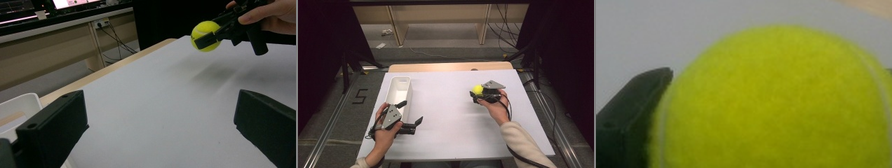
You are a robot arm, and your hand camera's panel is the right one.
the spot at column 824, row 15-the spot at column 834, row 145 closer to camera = spot at column 834, row 145
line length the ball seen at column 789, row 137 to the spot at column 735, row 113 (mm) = 11
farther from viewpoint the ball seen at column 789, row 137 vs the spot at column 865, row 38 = spot at column 865, row 38
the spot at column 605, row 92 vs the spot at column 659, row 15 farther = spot at column 659, row 15
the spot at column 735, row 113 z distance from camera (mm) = 63
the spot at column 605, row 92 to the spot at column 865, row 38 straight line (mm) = 217
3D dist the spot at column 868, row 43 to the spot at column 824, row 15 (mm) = 49
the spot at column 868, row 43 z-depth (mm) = 276
